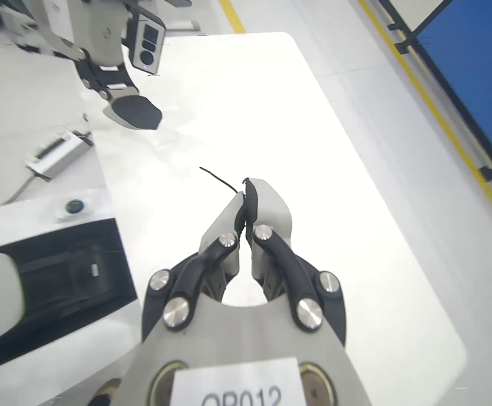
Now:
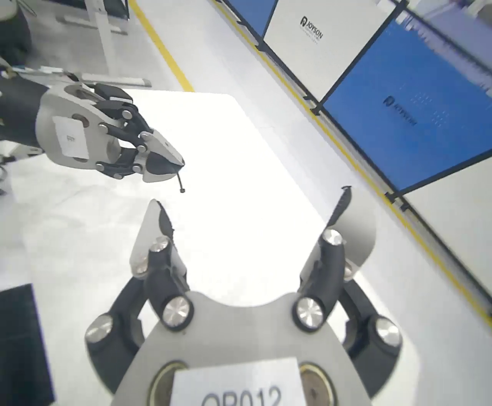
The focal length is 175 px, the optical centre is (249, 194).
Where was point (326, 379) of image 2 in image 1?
on the gripper
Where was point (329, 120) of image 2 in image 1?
[422, 59]
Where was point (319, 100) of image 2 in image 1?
[412, 28]
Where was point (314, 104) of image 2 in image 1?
[404, 36]
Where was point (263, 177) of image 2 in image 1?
[317, 142]
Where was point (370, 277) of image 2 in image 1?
[426, 262]
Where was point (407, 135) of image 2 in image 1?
out of view
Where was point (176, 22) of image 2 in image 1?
out of view
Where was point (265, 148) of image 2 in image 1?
[325, 106]
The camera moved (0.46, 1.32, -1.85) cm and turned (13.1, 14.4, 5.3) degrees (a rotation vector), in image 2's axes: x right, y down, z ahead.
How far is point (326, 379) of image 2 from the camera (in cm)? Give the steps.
Same point in image 1: it moves with the camera, so can't triangulate
Estimated depth ≈ 4.5 cm
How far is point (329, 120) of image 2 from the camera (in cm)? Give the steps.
Same point in image 1: (422, 59)
Lens distortion: small
Without the rotation = (422, 59) rotated by (-13.1, -14.4, -5.3) degrees = (330, 120)
Parallax in x = 330 − 329 = 1 px, too small to triangulate
Estimated depth ≈ 221.9 cm
